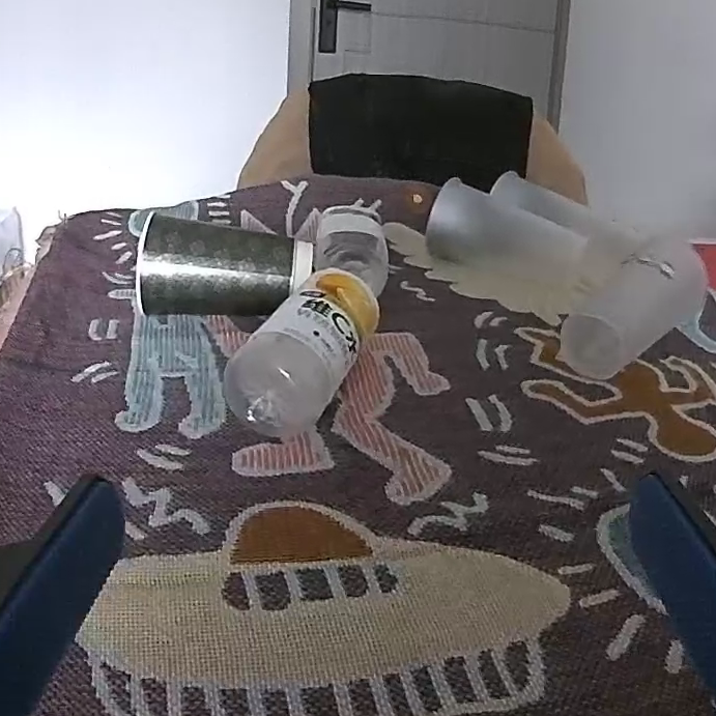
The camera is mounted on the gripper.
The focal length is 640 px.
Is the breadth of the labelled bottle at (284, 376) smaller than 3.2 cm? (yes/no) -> No.
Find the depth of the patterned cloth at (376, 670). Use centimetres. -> About 22.9 cm.
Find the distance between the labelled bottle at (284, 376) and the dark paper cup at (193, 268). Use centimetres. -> About 16.3 cm.
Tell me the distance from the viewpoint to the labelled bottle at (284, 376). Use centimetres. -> About 35.4 cm.
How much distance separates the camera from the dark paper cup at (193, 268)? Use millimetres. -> About 475 mm.
